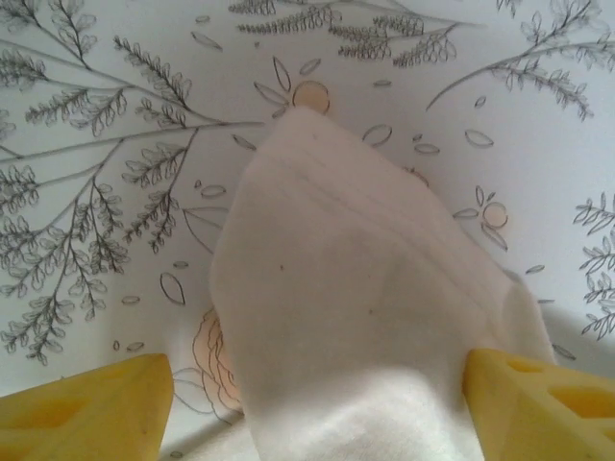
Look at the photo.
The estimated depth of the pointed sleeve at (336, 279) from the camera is 0.09 m.
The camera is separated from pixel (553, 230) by 0.11 m.
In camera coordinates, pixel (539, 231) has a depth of 0.11 m.
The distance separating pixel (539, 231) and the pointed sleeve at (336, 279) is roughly 0.07 m.
